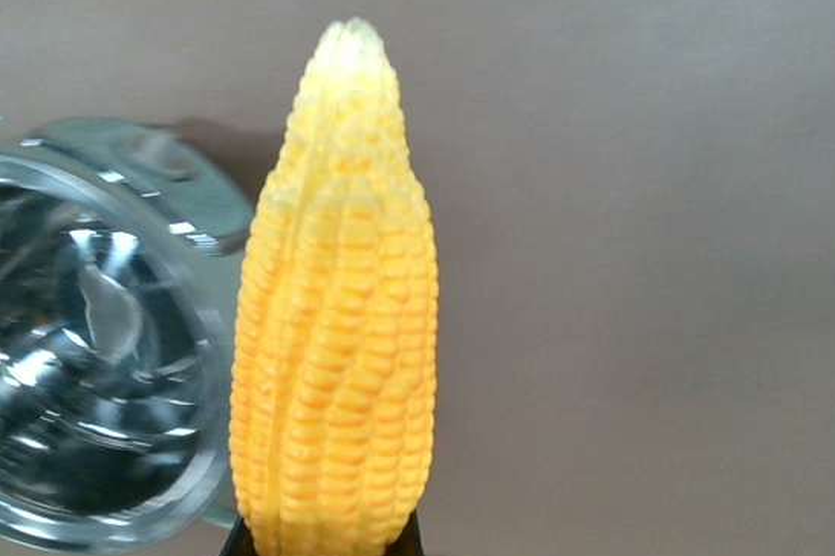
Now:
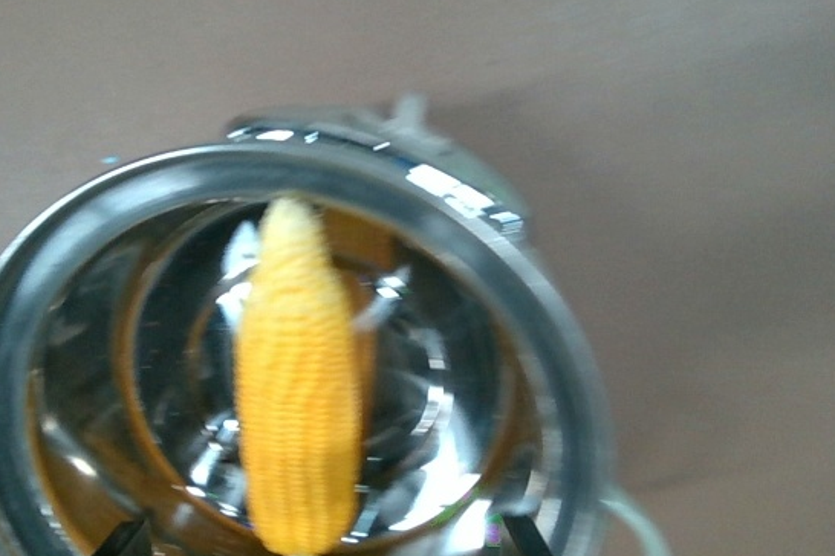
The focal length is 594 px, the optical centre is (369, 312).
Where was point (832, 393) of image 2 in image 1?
[509, 395]
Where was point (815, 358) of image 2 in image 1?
[500, 367]
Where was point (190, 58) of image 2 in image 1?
[65, 44]
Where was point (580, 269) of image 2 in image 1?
hidden
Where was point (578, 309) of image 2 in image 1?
hidden
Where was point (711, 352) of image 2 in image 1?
hidden
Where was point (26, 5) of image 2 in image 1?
out of view
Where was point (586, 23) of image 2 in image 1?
hidden
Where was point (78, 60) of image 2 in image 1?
out of view
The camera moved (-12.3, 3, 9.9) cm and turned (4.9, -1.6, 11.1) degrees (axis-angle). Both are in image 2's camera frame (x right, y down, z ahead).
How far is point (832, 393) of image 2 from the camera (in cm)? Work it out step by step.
In image 1: (509, 395)
Lens distortion: small
Corrected for the turn = (509, 395) rotated by (-4.9, 1.6, -11.1) degrees = (547, 417)
Disparity in x = 547 − 832 = -285 px
Pixels from centre = 547 − 369 = 178 px
Depth = (focal length × move right − pixels from centre × move ahead) / disparity = (594 × (-12.3) − 178 × 9.9) / (-285) = (-7306.2 − 1762.2) / (-285) = -9068.4 / (-285) = 31.8 cm
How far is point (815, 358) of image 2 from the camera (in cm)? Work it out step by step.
In image 1: (500, 367)
Lens distortion: small
Corrected for the turn = (500, 367) rotated by (-4.9, 1.6, -11.1) degrees = (532, 391)
Disparity in x = 532 − 815 = -283 px
Pixels from centre = 532 − 369 = 163 px
Depth = (focal length × move right − pixels from centre × move ahead) / disparity = (594 × (-12.3) − 163 × 9.9) / (-283) = (-7306.2 − 1613.7) / (-283) = -8919.9 / (-283) = 31.5 cm
